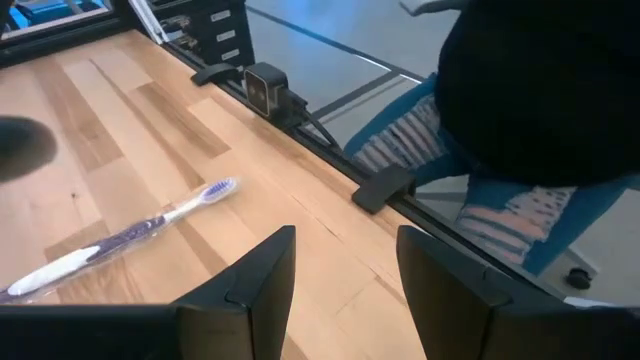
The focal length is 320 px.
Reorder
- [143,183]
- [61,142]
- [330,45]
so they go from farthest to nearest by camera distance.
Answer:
[330,45] → [61,142] → [143,183]

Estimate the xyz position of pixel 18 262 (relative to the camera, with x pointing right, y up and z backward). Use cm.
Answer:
(-24.0, -6.3, -25.3)

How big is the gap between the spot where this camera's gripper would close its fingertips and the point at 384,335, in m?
0.122

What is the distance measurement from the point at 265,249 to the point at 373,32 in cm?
283.0

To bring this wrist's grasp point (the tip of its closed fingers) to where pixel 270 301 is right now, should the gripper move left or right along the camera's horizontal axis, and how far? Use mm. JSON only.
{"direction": "left", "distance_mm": 21}

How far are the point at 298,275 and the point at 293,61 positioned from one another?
227.5cm

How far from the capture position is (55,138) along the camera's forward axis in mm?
368

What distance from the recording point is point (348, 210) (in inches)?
10.71

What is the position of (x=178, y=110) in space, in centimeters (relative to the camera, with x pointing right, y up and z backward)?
(-17.5, 8.9, -39.4)

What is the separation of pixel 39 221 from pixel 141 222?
0.097m

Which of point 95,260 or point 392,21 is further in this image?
point 392,21

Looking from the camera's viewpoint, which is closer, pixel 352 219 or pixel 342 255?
pixel 342 255

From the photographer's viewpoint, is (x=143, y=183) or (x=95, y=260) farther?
(x=143, y=183)

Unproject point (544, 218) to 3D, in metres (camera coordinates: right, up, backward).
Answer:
(0.294, -0.047, -0.423)

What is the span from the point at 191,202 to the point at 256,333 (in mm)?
249

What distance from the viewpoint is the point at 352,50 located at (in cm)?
238.0

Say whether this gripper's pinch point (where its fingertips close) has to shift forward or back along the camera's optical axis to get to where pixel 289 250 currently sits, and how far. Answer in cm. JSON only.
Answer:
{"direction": "back", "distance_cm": 2.3}

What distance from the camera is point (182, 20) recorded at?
63.8 centimetres

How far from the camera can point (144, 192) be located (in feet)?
0.982

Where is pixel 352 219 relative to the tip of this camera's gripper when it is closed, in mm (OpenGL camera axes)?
(15, -11, -155)

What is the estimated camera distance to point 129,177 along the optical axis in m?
0.315

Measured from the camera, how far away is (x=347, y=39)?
2.531 metres

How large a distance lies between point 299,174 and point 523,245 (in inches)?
12.47

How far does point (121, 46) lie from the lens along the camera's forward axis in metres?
0.543

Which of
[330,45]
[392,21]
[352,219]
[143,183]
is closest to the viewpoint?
[352,219]

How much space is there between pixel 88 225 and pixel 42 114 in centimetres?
23.6

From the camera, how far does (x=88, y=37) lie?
56.1cm
